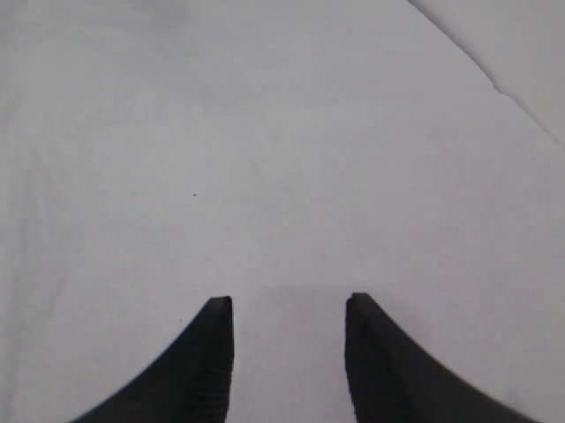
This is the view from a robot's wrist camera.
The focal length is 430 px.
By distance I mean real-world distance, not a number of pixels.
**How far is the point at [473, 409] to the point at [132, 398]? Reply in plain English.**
Close to 0.055 m.

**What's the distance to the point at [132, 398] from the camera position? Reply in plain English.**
It's about 0.072 m away.

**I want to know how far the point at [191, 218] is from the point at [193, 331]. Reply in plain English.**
0.170 m

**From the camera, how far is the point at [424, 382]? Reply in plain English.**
0.076 m.

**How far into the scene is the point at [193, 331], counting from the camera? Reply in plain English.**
The point at [193, 331] sits about 0.095 m away.

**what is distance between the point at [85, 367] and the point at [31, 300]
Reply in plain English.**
0.046 m

